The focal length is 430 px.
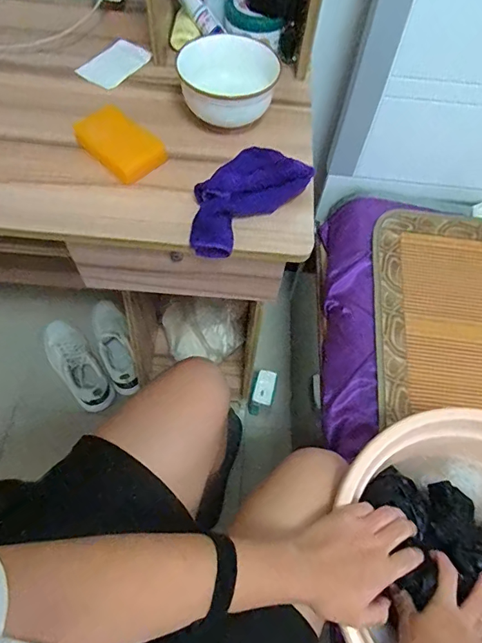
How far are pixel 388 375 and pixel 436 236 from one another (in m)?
0.312

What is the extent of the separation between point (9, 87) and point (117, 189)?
252mm

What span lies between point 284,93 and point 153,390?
46.4 cm

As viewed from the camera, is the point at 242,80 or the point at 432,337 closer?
the point at 242,80

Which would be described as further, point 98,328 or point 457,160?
point 98,328

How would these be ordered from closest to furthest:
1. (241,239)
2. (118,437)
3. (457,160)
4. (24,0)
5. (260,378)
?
(241,239)
(118,437)
(24,0)
(457,160)
(260,378)

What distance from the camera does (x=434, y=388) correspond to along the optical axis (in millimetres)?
719

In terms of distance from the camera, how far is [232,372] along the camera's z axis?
3.758 ft

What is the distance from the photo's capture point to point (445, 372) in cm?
73.1

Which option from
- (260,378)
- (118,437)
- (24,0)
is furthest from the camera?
(260,378)

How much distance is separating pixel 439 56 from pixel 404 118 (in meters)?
0.108

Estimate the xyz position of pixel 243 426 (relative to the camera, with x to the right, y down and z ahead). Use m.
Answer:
(0.008, 0.279, 1.137)

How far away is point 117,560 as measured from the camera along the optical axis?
36.1 cm

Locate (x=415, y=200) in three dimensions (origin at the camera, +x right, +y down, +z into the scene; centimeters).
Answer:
(37.4, -25.8, 91.0)

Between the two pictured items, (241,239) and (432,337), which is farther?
(432,337)

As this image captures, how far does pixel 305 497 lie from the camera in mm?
540

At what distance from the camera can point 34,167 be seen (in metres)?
0.525

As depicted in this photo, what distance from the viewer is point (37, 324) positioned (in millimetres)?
1231

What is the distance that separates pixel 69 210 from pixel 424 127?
0.652m

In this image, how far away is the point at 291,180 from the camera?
492 mm

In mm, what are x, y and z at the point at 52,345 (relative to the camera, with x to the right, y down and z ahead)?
(-500, 62, 1132)

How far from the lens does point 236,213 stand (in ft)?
1.625

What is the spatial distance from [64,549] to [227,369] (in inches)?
31.68
